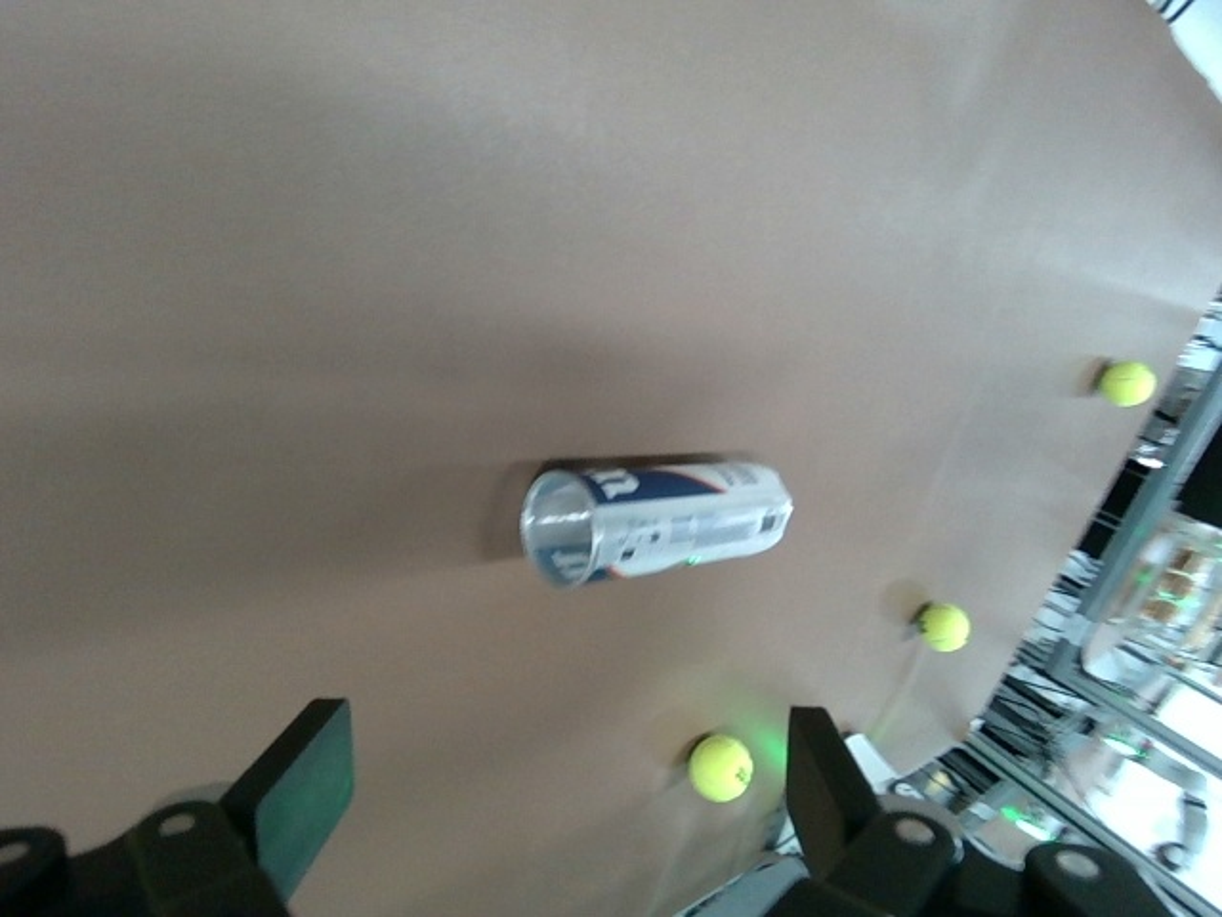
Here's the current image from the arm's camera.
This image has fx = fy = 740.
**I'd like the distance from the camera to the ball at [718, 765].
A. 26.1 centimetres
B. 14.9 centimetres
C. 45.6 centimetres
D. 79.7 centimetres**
D.

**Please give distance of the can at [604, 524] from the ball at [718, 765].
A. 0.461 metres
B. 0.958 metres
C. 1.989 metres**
A.

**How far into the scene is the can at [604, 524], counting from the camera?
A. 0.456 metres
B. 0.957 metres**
A.

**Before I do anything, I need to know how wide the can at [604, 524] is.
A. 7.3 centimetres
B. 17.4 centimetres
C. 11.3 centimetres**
A.

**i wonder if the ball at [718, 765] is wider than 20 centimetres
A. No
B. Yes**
A.

